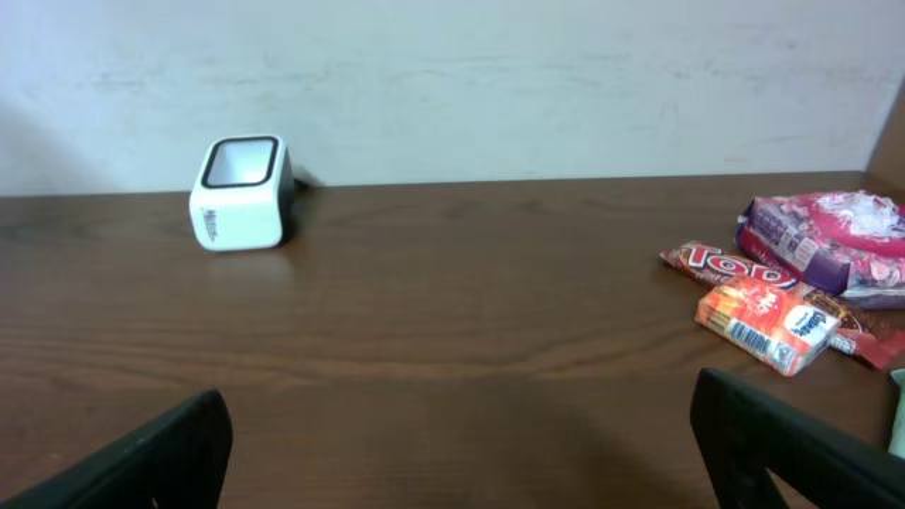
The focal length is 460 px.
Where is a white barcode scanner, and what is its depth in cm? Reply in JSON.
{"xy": [243, 192], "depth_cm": 44.3}
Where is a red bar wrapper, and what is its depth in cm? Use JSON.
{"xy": [868, 340], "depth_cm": 32.2}
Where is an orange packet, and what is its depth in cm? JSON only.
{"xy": [778, 327], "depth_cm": 31.8}
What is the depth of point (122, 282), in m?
0.43
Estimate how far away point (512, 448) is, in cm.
27.4
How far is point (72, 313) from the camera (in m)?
0.40
